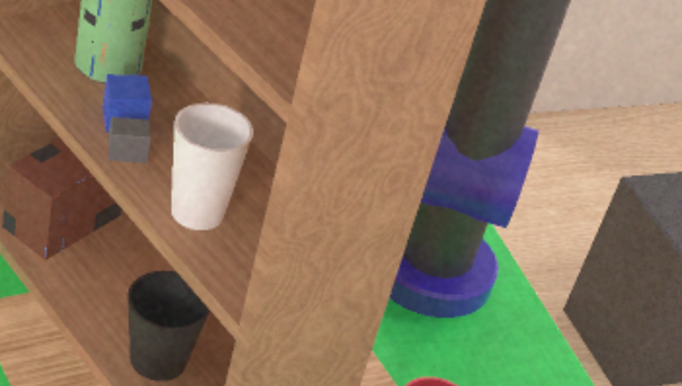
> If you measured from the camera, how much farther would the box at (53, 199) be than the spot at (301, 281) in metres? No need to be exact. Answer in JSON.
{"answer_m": 0.3}
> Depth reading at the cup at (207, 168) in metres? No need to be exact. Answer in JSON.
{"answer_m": 1.2}
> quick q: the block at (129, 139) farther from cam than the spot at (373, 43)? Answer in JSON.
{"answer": true}
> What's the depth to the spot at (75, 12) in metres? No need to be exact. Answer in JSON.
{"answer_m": 1.5}
